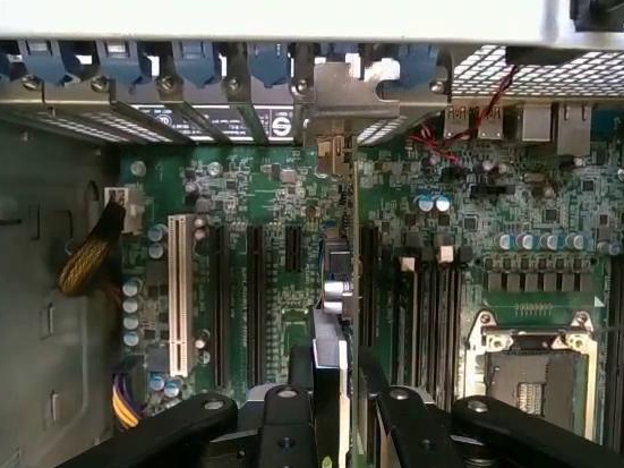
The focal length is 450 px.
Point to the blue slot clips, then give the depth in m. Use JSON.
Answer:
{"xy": [181, 61], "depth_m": 0.119}

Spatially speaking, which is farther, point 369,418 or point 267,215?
point 267,215

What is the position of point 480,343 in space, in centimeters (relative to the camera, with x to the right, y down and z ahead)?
(9.5, 6.2, 25.4)

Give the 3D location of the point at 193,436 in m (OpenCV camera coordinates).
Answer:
(-0.024, 0.041, 0.091)

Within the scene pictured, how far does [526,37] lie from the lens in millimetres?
94

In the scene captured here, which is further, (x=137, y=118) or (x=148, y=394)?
(x=148, y=394)

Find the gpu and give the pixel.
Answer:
(330,288)

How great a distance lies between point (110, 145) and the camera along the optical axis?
236 millimetres

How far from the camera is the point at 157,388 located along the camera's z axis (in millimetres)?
243

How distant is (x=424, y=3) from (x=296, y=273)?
0.566ft

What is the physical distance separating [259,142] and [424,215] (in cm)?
9.8

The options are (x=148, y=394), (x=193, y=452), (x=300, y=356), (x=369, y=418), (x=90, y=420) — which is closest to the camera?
(x=193, y=452)

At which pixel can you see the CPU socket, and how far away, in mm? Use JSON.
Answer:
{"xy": [538, 371], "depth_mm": 256}

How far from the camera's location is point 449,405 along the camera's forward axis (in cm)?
25.4

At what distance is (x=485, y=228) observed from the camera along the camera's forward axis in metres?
0.250

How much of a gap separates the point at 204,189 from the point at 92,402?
0.123 m

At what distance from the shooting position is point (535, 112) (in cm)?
21.8

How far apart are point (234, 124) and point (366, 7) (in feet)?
0.315

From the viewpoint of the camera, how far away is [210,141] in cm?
23.0

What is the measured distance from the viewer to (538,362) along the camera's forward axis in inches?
10.04
